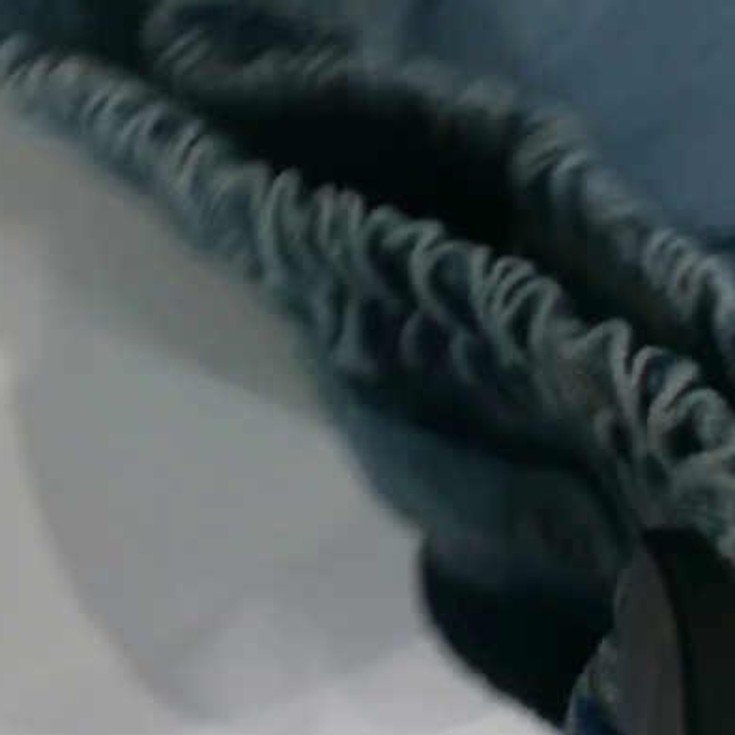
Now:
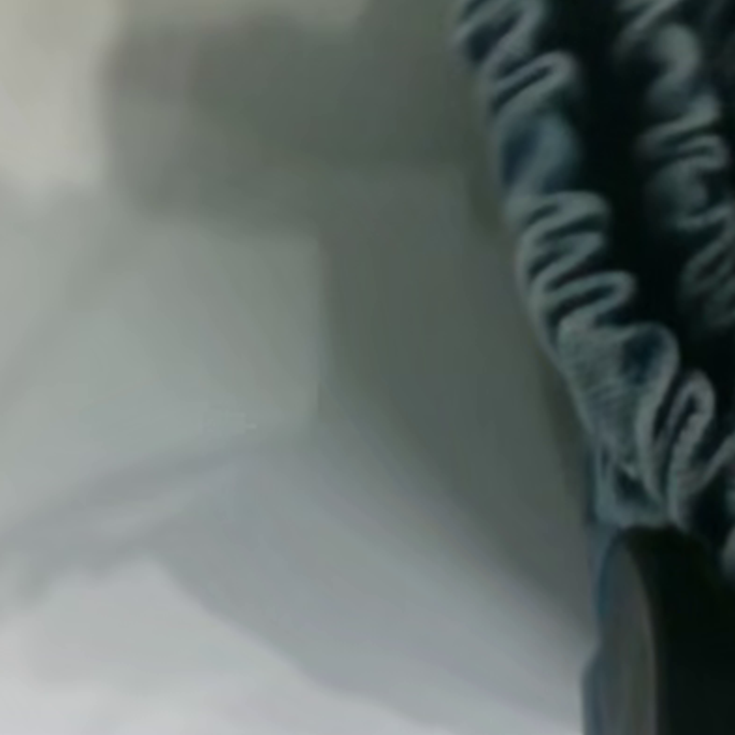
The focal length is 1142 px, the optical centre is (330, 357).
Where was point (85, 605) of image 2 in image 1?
out of view
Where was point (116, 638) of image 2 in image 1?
out of view
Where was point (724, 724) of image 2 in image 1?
on the gripper
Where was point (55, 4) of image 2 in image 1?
out of view
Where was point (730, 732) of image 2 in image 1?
on the gripper
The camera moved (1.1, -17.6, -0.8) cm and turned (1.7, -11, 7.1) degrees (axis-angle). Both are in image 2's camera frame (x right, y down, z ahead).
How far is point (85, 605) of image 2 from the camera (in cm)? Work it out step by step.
Same point in image 1: out of view, so can't triangulate
Depth by eye ≈ 17.5 cm
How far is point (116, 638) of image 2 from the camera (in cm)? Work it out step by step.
Same point in image 1: out of view, so can't triangulate
Depth by eye ≈ 17.9 cm
